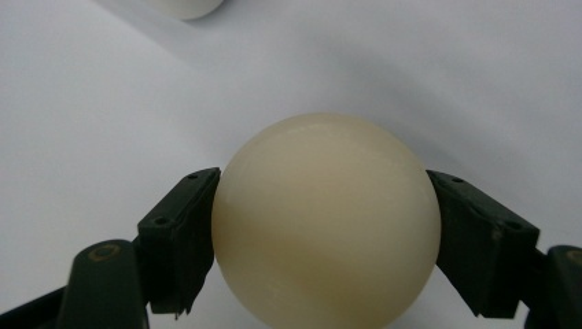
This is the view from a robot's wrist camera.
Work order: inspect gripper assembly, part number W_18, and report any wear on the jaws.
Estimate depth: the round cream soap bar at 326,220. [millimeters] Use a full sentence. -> Judging by eye, the round cream soap bar at 326,220 is 76 mm from the camera.
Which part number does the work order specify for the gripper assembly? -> The work order specifies part number W_18.
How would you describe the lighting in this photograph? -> The lighting is soft and somewhat dim, with only faint shadows on the surface.
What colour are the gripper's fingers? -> The gripper's fingers are black.
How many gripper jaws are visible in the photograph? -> Two gripper jaws.
